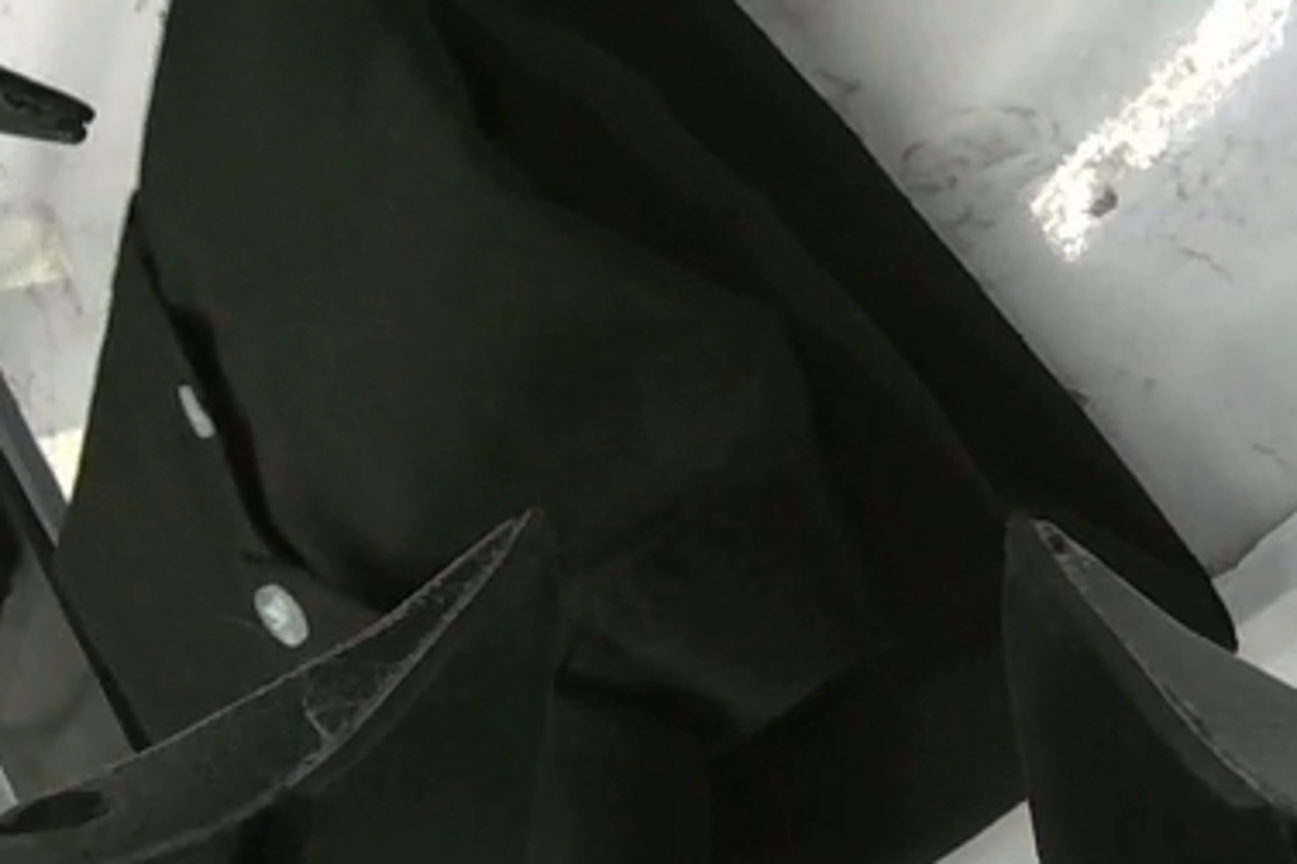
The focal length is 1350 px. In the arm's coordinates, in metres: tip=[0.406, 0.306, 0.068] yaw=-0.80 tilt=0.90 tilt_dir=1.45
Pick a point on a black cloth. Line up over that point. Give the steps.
Black cloth: at (500, 239)
Where the gripper would land: (849, 521)
Offset right in the image ≈ -0.051 m
Offset up in the image ≈ 0.030 m
Image right, in the arm's axes = (cos(yaw), sin(yaw)) = (cos(-0.80), sin(-0.80)) = (0.697, -0.717)
Image up, in the arm's axes = (-sin(yaw), cos(yaw)) = (0.717, 0.697)
Move = offset right · image right + offset up · image up = -0.051 · (0.697, -0.717) + 0.030 · (0.717, 0.697) = (-0.014, 0.057) m
Target = tip + move = (0.406, 0.306) + (-0.014, 0.057) = (0.392, 0.363) m
Distance to move = √((-0.014)² + 0.057²) = 0.059 m
Already lined up (within 0.02 m)? 0.059 ≥ 0.02, so no
